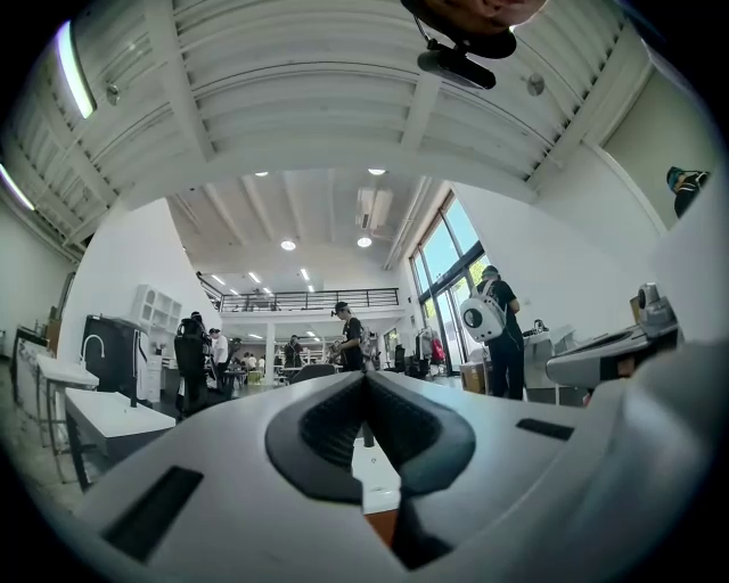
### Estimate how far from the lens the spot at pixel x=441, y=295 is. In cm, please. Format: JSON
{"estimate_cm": 457.7}

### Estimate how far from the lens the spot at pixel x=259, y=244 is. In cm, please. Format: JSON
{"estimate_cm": 651.6}

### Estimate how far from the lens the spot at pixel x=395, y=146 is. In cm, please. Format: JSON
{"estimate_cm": 122.5}

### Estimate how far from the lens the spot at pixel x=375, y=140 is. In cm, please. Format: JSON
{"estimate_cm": 120.8}

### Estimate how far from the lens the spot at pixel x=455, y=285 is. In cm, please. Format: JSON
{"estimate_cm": 398.6}

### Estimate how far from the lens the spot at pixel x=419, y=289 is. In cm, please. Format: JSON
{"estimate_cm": 582.3}

